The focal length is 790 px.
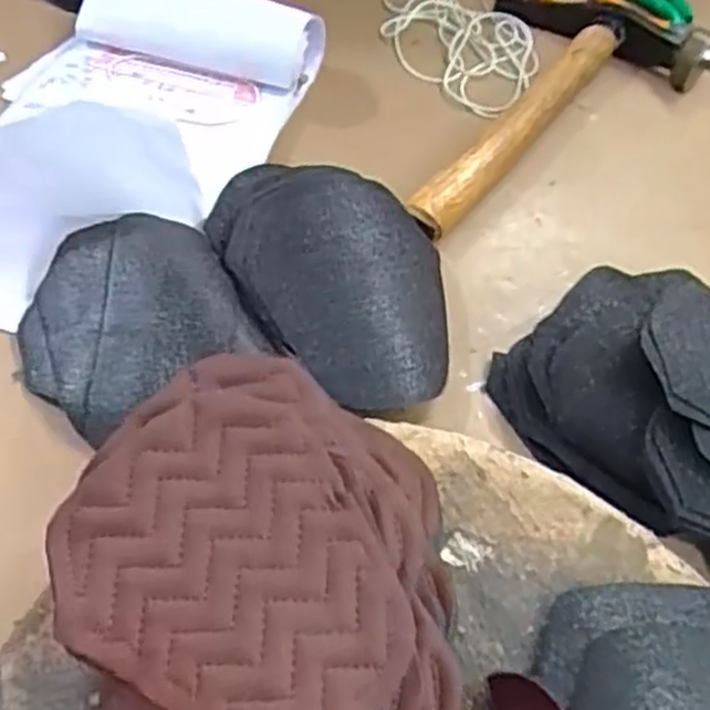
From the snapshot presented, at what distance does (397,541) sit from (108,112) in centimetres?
20.6

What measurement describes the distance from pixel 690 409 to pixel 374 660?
0.15 meters

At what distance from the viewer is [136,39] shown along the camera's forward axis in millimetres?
423

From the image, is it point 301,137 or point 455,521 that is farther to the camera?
point 301,137

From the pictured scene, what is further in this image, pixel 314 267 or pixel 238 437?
pixel 314 267

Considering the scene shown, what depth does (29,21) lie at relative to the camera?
0.47m

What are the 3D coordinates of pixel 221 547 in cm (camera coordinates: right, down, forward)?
(-3.9, 5.6, 23.0)

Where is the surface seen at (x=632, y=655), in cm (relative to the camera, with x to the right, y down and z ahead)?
(8.7, 9.4, 25.1)

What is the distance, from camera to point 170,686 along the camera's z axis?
216mm

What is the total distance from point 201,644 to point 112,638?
2.5 cm

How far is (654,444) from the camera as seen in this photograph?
0.30m

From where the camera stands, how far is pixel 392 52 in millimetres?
474

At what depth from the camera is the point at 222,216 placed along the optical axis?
1.222 feet

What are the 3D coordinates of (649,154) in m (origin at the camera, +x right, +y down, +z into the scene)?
(0.163, -0.111, 0.442)

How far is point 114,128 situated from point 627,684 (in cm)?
27.7

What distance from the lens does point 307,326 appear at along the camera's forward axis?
332 millimetres

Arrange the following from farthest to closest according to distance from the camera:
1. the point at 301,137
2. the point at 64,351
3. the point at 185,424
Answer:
the point at 301,137 → the point at 64,351 → the point at 185,424

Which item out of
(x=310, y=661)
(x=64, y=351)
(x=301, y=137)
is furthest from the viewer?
(x=301, y=137)

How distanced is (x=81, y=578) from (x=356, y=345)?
14.7cm

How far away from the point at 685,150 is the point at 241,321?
275 millimetres

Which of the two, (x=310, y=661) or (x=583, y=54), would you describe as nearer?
(x=310, y=661)

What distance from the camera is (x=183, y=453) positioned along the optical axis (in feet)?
0.79

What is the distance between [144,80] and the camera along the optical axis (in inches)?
16.76
